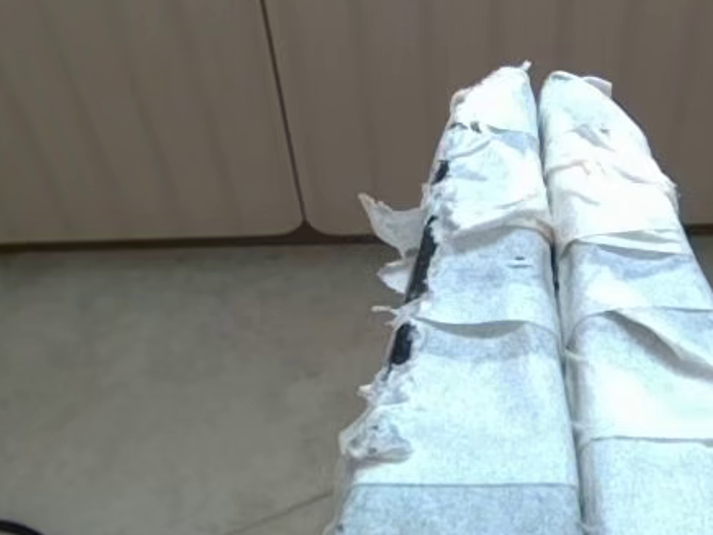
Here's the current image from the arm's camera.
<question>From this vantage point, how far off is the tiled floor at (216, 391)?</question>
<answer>88.2 cm</answer>
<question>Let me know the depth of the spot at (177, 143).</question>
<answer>82.5 cm</answer>
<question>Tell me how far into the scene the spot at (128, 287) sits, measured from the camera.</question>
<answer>95.0 cm</answer>
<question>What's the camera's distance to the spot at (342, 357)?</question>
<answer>89.0 cm</answer>
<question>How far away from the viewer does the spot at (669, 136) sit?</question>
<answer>79.8 cm</answer>
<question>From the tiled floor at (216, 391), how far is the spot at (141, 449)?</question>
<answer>7.2 cm</answer>
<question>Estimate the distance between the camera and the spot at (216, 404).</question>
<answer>87.6 cm</answer>
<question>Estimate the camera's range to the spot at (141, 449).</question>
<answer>85.7 cm</answer>
